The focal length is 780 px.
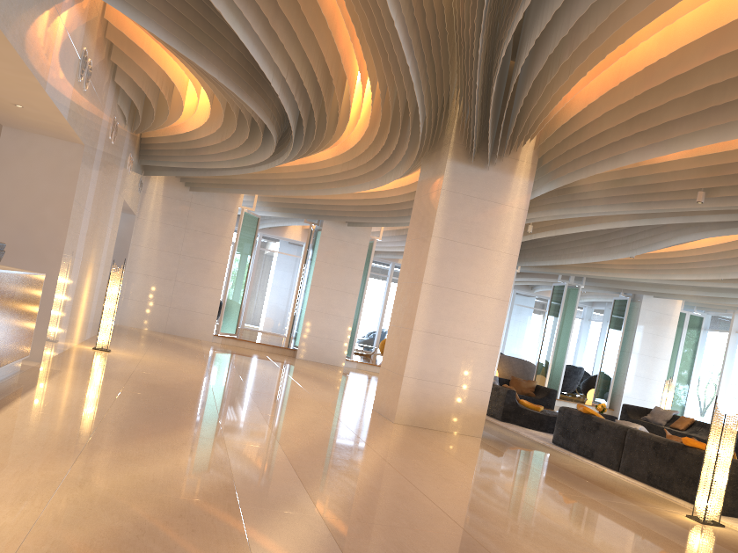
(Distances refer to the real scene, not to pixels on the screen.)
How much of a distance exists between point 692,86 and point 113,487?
5.72m

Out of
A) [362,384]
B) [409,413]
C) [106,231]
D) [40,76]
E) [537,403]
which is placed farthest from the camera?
[537,403]

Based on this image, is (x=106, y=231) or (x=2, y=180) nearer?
(x=2, y=180)

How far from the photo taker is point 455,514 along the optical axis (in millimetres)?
5428

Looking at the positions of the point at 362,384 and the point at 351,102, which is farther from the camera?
the point at 362,384

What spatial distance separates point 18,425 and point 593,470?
21.4 ft

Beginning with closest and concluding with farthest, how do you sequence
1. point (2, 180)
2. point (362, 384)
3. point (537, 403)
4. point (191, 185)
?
point (2, 180), point (362, 384), point (537, 403), point (191, 185)

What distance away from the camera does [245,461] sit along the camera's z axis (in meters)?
5.87

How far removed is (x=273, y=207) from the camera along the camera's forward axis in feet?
67.7

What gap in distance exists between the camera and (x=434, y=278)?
1024cm

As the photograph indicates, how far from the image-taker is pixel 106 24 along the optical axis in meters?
9.27

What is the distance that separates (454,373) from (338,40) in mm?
4488

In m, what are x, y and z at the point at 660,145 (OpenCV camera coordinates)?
(3.02, -1.36, 8.16)

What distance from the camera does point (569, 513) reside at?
628cm

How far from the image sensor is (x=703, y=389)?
878 inches

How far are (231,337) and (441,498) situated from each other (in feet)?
46.7

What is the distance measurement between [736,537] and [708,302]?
16.6 m

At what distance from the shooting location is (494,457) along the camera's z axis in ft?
28.6

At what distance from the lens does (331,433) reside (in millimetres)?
8090

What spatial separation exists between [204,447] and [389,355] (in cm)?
518

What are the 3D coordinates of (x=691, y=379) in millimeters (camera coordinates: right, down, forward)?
(9437, 3004, 22477)

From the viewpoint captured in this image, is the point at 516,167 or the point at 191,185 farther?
the point at 191,185

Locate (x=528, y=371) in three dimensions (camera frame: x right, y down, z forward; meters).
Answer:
(4.85, 2.89, 23.52)
